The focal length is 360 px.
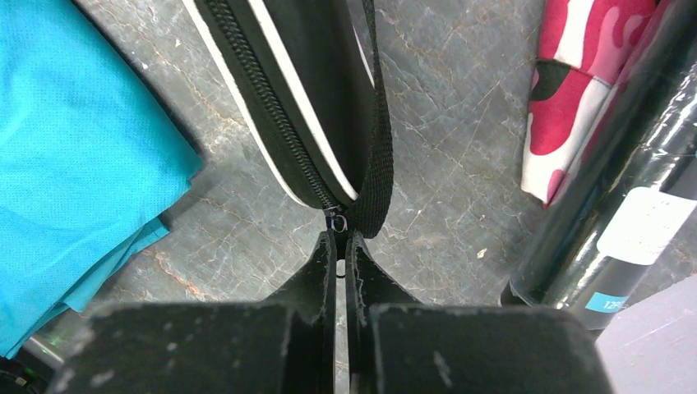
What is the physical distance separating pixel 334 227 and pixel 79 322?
247 mm

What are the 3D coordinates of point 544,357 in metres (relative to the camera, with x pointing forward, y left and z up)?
(0.031, -0.017, -0.014)

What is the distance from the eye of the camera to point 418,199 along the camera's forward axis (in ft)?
0.880

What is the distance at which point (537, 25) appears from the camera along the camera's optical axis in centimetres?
23.0

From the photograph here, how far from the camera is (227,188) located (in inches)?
9.61

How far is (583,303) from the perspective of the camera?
21.9 centimetres

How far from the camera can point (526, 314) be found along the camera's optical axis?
3.3cm

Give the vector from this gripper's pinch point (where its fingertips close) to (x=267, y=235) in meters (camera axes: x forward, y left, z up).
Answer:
(0.113, 0.057, -0.011)

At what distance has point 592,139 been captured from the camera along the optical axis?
21.6cm

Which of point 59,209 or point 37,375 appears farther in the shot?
point 37,375

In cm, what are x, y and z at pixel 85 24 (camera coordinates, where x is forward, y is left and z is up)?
(19.0, 14.2, 9.4)

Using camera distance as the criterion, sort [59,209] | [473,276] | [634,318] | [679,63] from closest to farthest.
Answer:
[679,63]
[59,209]
[473,276]
[634,318]

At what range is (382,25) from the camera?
0.218 meters

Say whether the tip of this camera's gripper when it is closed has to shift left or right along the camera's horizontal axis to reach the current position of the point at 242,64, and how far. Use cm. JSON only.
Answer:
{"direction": "left", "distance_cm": 3.4}

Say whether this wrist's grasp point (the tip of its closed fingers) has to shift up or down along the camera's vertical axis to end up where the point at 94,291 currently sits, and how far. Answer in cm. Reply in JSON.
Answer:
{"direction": "down", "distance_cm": 4.8}

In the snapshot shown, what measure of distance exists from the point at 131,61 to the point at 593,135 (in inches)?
11.05

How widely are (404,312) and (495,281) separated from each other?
30.9cm

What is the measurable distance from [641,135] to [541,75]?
6.9 centimetres

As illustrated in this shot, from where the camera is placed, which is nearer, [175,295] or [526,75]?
[526,75]

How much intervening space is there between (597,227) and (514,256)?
10.0 centimetres

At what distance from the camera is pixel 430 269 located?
29.5 cm

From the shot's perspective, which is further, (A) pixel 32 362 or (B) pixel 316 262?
(A) pixel 32 362

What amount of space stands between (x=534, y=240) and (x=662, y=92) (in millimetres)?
111

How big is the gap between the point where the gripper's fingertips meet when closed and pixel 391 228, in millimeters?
130

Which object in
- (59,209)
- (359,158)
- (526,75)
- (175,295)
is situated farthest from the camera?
(175,295)

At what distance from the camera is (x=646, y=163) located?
0.626ft

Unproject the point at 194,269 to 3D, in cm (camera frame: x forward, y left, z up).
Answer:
(26.4, 11.4, -5.3)
